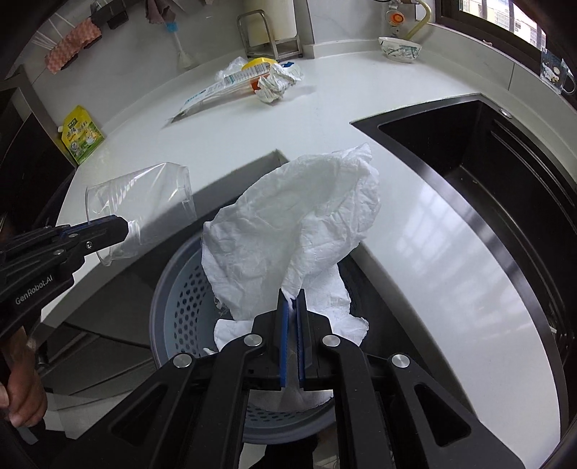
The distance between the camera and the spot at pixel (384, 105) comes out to 9.7 inches.
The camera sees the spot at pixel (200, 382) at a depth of 2.5 inches.
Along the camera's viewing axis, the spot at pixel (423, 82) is 11.4 inches out.
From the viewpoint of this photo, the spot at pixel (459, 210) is 6.0 inches away.
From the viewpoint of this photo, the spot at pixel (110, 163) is 12.9 inches away.
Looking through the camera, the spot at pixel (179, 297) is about 10.6 inches away.
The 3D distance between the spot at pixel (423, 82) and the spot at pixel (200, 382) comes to 20.9 inches.
